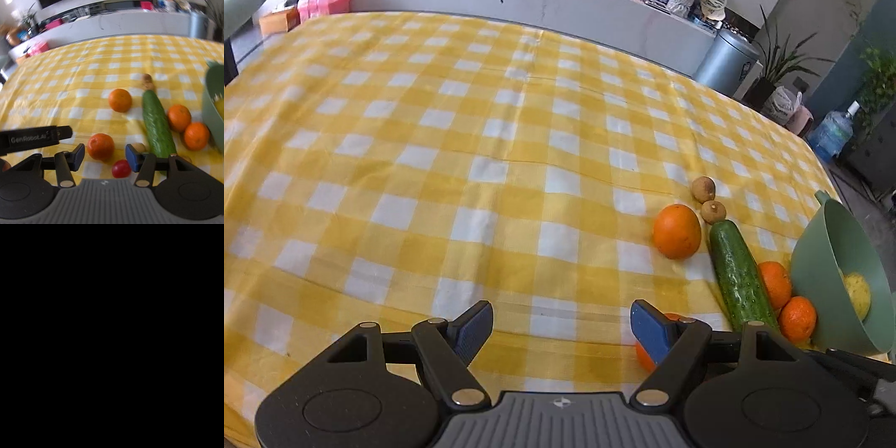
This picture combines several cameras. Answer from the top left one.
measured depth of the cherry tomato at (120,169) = 16.9 cm
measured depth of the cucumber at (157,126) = 18.8 cm
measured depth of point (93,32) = 149.8 cm
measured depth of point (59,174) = 6.1 cm
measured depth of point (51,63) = 45.8 cm
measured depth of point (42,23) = 160.9 cm
